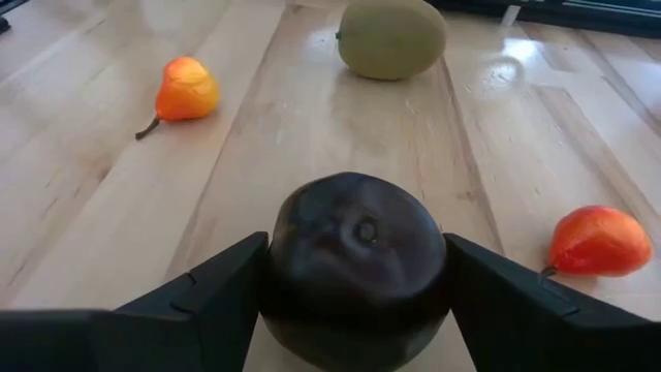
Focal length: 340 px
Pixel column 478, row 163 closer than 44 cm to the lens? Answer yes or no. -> yes
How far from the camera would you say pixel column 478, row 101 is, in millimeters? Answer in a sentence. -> Seen from the camera, pixel column 478, row 101 lies at a depth of 231 mm.
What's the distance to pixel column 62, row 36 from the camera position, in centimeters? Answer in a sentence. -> Relative to the camera, pixel column 62, row 36 sits at a depth of 23.6 cm.
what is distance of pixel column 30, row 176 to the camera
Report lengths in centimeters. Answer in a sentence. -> Along the camera's viewing axis, pixel column 30, row 176 is 15.1 cm out.
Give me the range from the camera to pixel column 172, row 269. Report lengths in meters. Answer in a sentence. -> From the viewpoint of this photo, pixel column 172, row 269 is 0.128 m away.
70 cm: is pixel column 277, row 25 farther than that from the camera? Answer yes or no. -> no
